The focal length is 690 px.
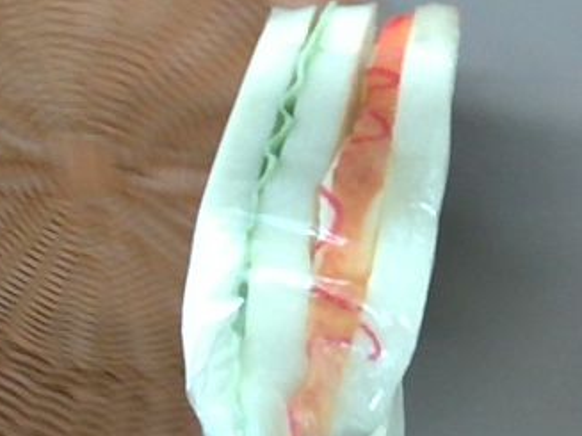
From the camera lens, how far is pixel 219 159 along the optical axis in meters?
0.141

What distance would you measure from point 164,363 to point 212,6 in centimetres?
17.1

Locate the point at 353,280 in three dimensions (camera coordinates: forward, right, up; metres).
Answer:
(0.128, 0.012, -0.011)

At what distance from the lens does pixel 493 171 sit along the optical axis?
0.300 metres

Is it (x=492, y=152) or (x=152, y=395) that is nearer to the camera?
(x=492, y=152)

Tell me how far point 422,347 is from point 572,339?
2.76 inches

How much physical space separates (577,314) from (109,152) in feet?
0.750

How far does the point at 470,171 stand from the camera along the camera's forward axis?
302 mm

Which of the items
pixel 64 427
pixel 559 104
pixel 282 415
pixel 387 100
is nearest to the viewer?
pixel 282 415

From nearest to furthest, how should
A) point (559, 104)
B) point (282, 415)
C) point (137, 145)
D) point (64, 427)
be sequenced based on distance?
point (282, 415)
point (559, 104)
point (137, 145)
point (64, 427)

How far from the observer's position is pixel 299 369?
12.3cm

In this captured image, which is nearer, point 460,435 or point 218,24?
point 218,24

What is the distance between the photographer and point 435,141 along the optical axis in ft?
0.448

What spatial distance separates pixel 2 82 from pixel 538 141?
0.791 feet

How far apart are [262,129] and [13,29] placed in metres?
0.218

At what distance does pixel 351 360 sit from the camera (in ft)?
0.405

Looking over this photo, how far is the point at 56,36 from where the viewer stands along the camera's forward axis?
1.023ft

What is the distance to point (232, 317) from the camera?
127mm

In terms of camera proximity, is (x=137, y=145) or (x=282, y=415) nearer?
(x=282, y=415)

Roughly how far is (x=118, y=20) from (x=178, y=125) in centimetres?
5.2

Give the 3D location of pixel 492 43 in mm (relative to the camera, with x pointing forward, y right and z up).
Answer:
(285, 85, 74)

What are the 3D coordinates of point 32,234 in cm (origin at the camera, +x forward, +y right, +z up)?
(34.2, -12.3, -0.8)

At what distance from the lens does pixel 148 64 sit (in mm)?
307
